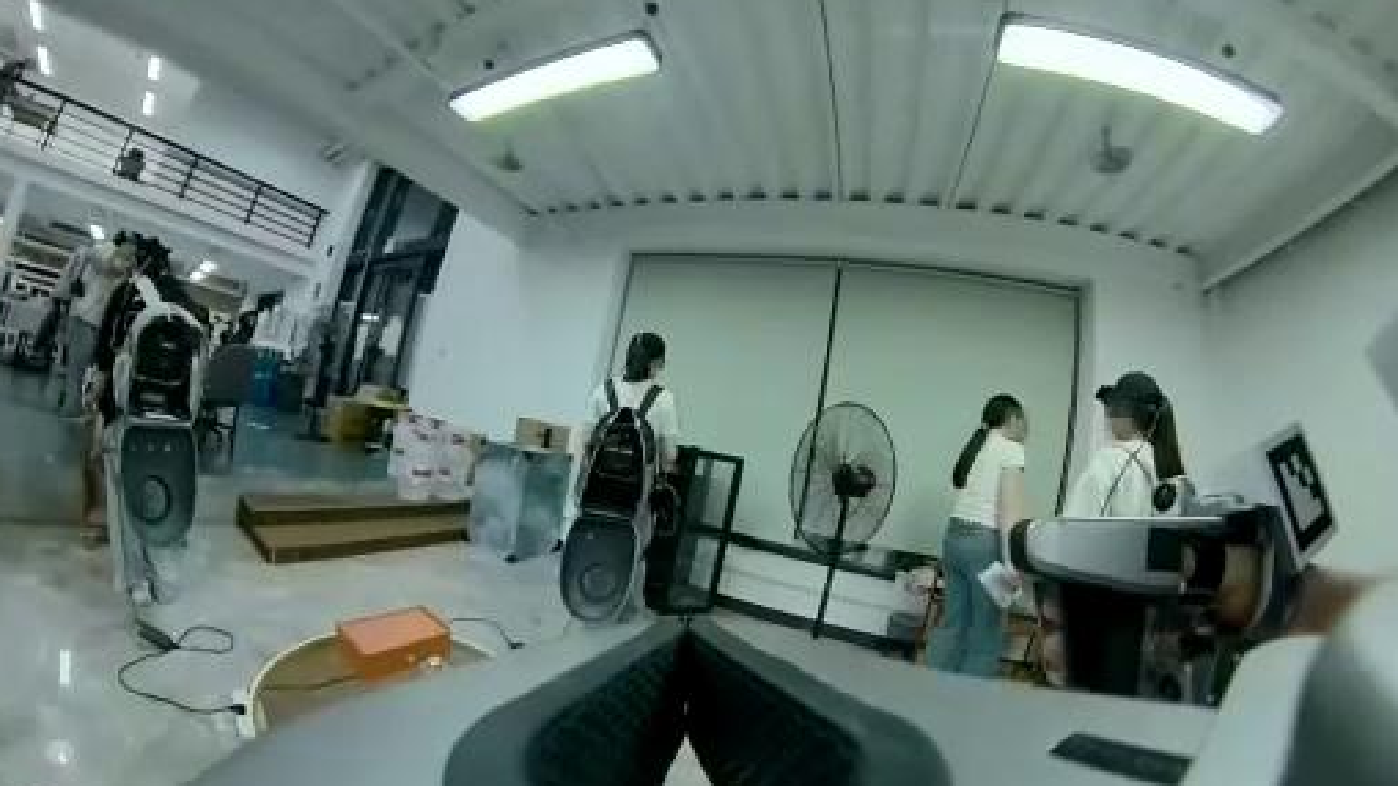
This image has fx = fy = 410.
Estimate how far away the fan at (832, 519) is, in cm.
213.9
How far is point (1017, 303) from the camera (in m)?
2.415
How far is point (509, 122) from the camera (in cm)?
236.3
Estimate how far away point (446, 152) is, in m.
2.774
